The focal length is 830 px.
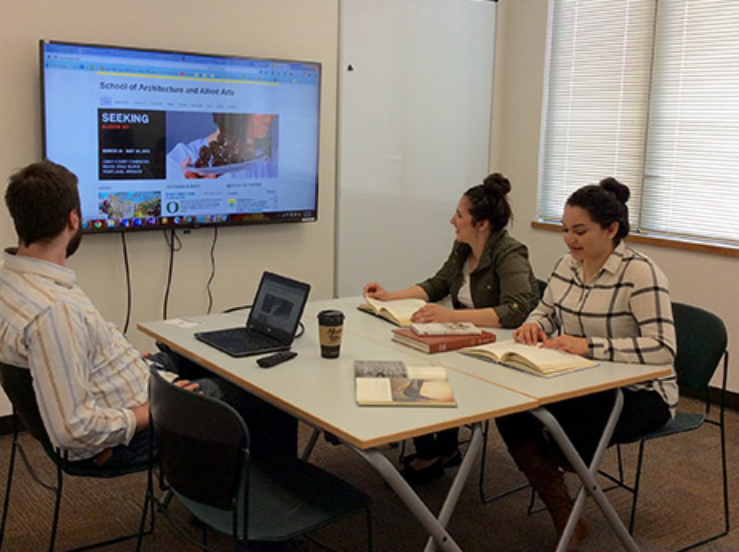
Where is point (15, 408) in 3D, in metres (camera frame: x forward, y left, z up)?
(2.34, 1.01, -0.38)

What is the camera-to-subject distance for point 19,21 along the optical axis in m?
3.55

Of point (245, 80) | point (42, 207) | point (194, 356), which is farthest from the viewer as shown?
point (245, 80)

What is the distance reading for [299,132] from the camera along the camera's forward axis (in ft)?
14.5

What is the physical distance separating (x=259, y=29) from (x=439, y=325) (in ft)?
7.08

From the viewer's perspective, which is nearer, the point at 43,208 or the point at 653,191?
the point at 43,208

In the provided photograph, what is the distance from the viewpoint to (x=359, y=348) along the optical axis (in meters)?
2.76

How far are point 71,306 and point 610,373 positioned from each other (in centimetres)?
159

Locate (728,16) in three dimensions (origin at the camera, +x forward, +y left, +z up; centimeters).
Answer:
(434, -188, 135)

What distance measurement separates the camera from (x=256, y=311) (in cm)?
293

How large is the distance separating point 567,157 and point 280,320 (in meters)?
3.04

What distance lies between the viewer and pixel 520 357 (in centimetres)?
258

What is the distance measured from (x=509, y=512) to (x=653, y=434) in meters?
0.70

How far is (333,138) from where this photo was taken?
4660 millimetres

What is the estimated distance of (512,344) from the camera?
2.77 m

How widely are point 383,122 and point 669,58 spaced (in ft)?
5.37

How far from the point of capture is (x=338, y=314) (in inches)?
102

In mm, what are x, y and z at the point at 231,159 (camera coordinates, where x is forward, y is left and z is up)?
(4172, 703, 593)

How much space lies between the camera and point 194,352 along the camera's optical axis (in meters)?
2.64

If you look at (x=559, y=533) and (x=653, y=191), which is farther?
(x=653, y=191)

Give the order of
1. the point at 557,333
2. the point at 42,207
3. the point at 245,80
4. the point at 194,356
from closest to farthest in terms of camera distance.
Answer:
the point at 42,207 < the point at 194,356 < the point at 557,333 < the point at 245,80

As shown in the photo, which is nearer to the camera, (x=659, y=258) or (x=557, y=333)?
(x=557, y=333)

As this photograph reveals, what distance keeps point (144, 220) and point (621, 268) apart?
2.23 m
